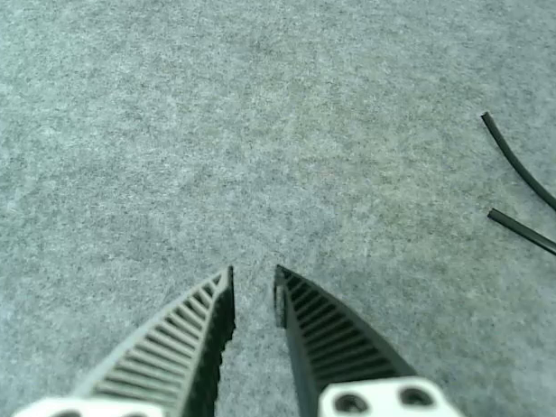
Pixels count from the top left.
range to pixel [13, 409]: 175 millimetres
depth at pixel [295, 214]: 215 millimetres
camera range to pixel [551, 122]: 243 millimetres
Distance (pixel [13, 409], pixel [431, 247]): 207 millimetres
pixel [516, 276] camera distance: 206 millimetres
